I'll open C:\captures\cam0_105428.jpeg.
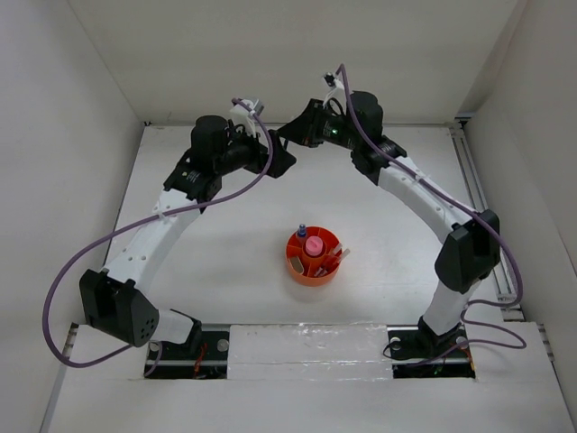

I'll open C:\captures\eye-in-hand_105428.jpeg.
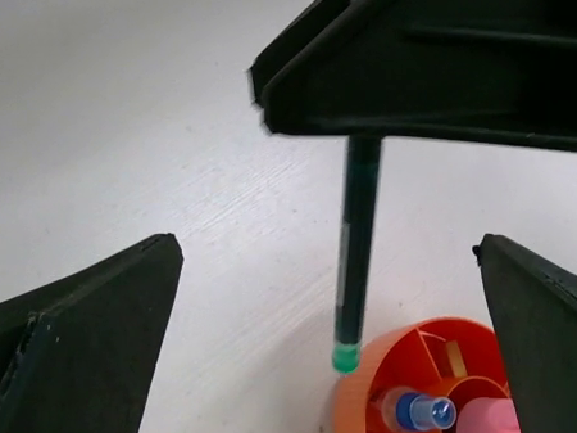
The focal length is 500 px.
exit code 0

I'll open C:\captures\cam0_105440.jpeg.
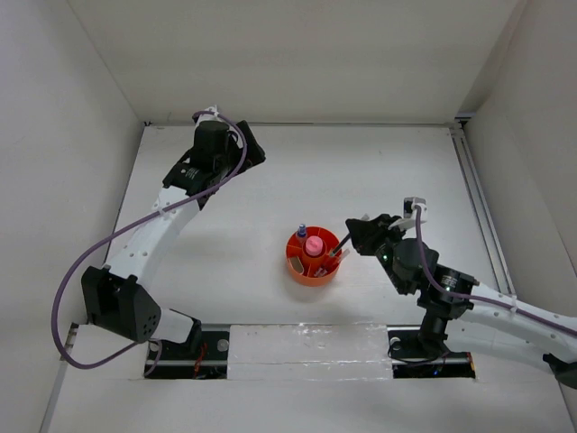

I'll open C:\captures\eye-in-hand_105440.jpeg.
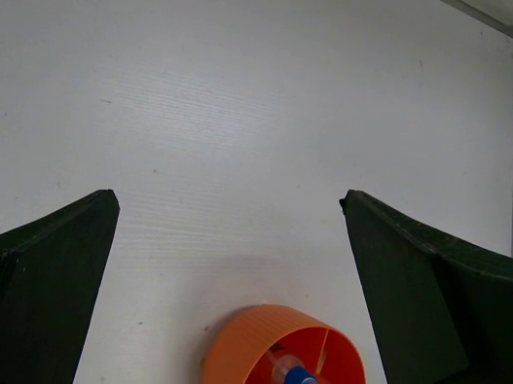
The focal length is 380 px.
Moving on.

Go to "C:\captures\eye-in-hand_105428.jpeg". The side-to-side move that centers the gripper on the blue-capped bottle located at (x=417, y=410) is 2 in to the right.
